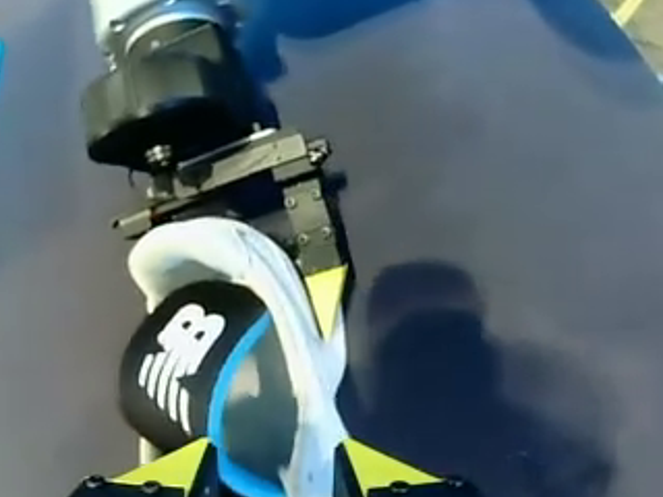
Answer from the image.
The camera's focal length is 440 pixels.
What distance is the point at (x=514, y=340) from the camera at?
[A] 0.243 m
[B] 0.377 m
[A] 0.243 m
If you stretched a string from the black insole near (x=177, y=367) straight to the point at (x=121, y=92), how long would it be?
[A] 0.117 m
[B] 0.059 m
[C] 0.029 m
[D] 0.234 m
[A] 0.117 m
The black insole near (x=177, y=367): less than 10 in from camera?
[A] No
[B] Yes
[B] Yes
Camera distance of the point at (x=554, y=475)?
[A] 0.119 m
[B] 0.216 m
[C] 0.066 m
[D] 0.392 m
[B] 0.216 m
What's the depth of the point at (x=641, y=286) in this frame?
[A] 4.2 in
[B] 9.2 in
[B] 9.2 in
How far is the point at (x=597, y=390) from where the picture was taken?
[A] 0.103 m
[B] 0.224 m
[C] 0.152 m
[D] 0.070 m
[B] 0.224 m
